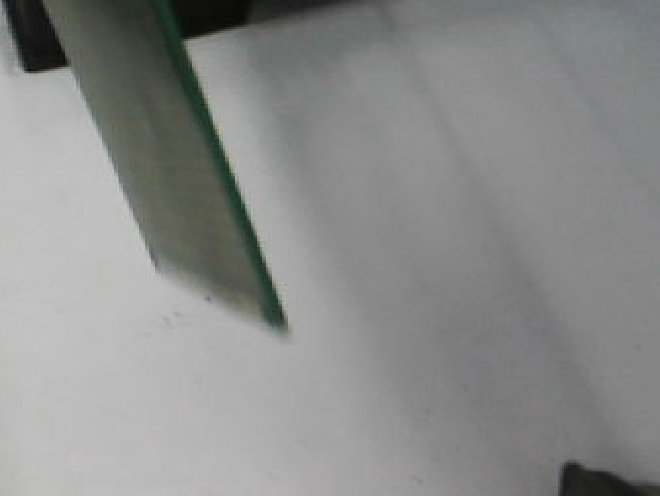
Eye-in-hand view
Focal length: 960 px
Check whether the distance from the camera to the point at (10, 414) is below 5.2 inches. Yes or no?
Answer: No.
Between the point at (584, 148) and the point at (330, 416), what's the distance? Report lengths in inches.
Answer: Approx. 6.1 inches.
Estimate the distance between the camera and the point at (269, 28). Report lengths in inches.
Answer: Approx. 15.8 inches.
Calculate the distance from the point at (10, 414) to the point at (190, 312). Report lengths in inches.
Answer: Approx. 2.7 inches.
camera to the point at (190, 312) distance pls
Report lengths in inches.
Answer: Approx. 13.0 inches.
